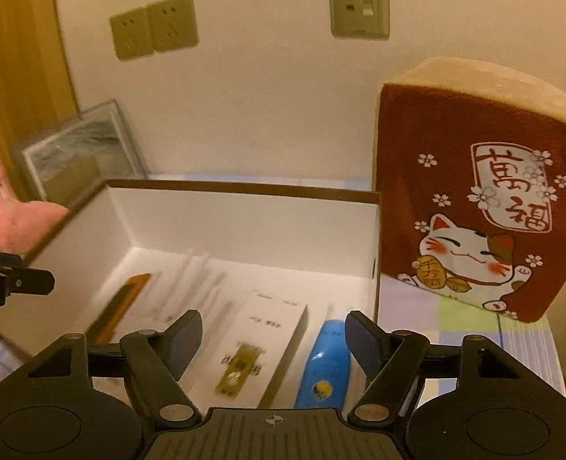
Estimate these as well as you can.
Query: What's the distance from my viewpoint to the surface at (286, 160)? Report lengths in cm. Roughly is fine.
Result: 56 cm or so.
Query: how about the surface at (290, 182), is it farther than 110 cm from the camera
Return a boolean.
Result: false
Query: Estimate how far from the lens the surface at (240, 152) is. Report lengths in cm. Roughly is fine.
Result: Roughly 57 cm.
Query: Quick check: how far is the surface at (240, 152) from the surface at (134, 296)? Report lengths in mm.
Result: Just about 316 mm.
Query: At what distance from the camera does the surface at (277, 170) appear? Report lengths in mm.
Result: Somewhere near 577 mm.
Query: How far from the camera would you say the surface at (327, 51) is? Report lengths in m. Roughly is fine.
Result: It's about 0.44 m away.
